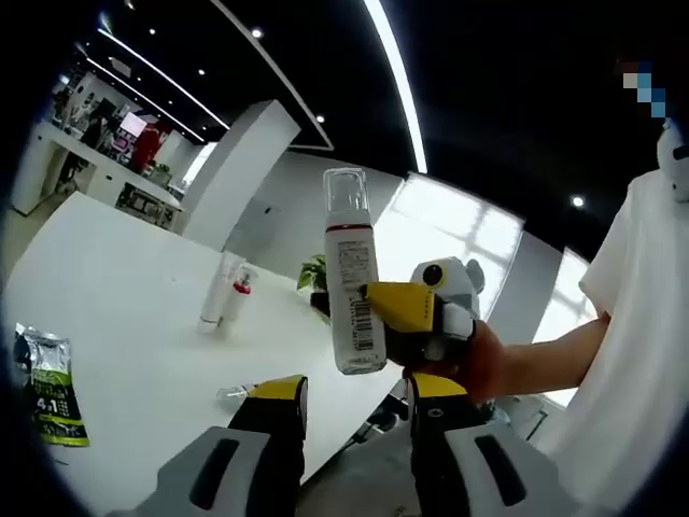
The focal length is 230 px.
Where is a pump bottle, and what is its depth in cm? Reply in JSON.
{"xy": [350, 285], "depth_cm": 11.4}
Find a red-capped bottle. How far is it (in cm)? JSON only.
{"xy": [238, 298], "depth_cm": 43.8}
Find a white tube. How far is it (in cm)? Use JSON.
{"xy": [219, 289], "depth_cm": 39.0}
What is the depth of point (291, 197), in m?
3.164
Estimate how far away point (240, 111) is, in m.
3.006
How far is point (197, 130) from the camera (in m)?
3.929
